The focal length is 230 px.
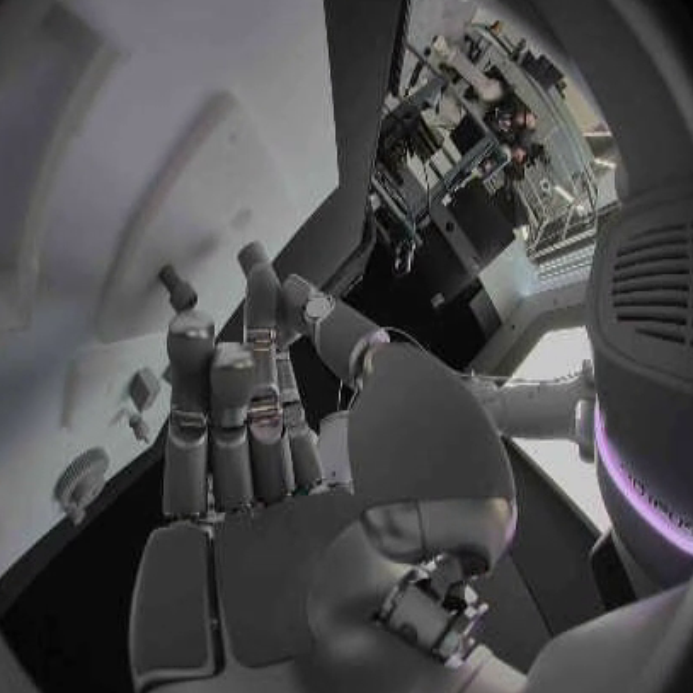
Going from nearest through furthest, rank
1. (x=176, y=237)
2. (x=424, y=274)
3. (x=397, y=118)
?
(x=176, y=237)
(x=397, y=118)
(x=424, y=274)

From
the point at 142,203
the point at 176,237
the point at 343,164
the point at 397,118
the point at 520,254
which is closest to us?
the point at 142,203

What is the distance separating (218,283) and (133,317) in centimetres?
7.4

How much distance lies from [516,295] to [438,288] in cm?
310.0

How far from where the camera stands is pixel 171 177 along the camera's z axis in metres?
0.064

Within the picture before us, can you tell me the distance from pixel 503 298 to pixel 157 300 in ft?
13.985

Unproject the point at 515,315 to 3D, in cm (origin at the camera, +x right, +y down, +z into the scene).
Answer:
(283.6, -43.1, 328.2)

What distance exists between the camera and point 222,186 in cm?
9.2

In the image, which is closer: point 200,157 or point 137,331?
point 200,157

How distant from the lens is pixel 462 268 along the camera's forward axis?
3.497 ft

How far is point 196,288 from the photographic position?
13.5cm

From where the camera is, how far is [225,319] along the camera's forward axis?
22.6cm

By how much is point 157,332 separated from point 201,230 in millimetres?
70

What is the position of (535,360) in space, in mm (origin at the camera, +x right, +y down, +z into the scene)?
(2290, 108, 2254)

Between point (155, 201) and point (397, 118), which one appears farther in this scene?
point (397, 118)

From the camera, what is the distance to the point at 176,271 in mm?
102

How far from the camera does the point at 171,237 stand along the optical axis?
0.084 m

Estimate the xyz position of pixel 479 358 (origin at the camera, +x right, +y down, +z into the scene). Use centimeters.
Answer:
(224.6, 14.4, 352.8)

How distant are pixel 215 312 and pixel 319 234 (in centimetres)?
15.9

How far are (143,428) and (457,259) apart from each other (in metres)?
1.253

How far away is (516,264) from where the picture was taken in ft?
9.911

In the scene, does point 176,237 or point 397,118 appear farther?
point 397,118

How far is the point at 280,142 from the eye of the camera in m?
0.103
